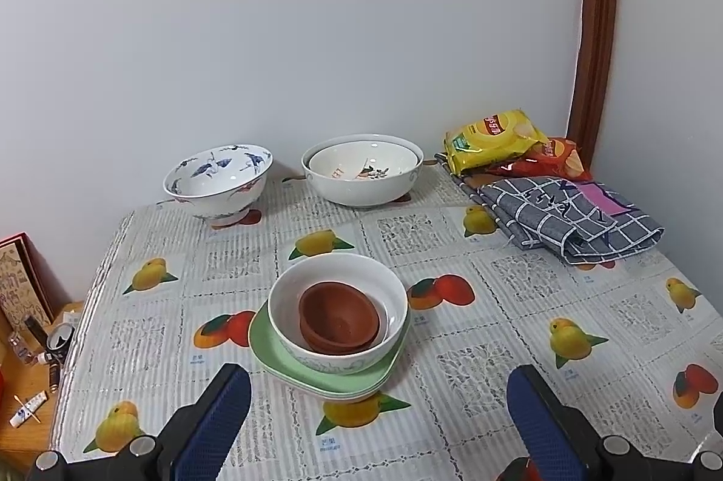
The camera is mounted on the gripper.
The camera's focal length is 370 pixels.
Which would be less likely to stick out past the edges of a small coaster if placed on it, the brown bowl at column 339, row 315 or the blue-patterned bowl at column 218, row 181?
The brown bowl
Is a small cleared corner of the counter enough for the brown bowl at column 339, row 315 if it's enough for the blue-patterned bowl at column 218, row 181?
Yes
